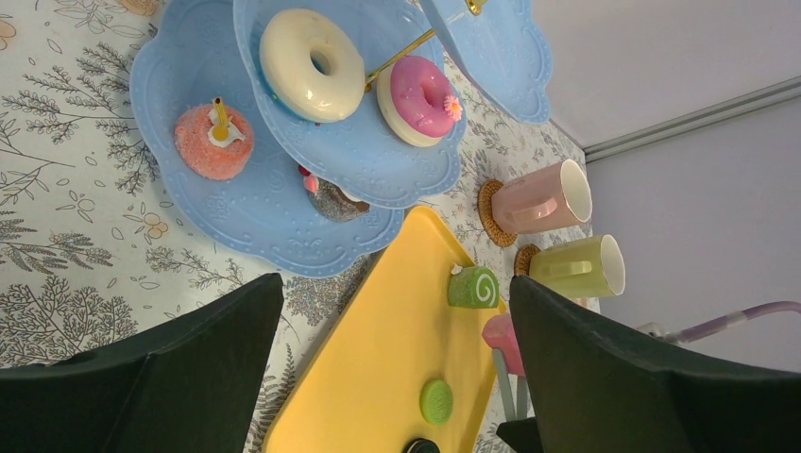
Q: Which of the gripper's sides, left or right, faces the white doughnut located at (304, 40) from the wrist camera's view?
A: left
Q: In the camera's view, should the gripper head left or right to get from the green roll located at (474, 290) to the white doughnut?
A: left
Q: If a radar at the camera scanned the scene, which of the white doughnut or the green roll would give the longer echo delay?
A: the green roll
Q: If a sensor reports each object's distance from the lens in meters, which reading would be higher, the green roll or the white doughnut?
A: the green roll
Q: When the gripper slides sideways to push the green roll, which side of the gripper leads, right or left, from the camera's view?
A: right
